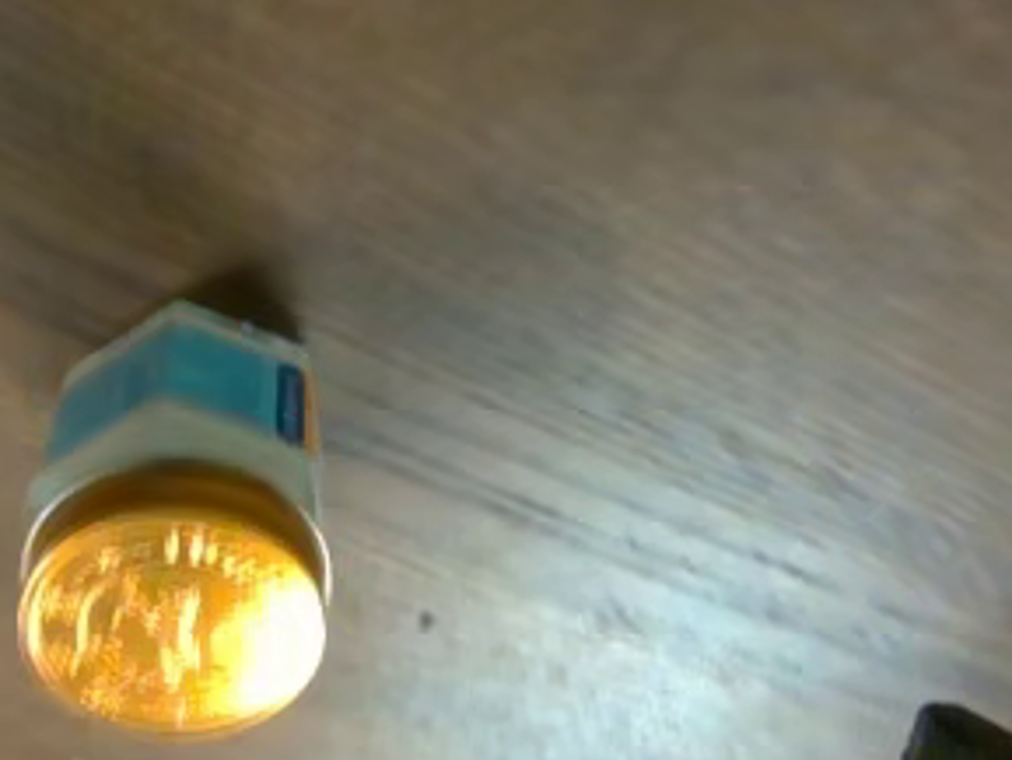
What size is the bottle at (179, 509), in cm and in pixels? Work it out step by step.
True span ≈ 6.4 cm
Endpoints: (164, 733), (194, 303)
Apparent span = √((194 − 164)² + (733 − 303)²) = 431 px
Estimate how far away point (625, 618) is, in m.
0.220
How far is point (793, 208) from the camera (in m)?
0.178
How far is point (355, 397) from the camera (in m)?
0.192
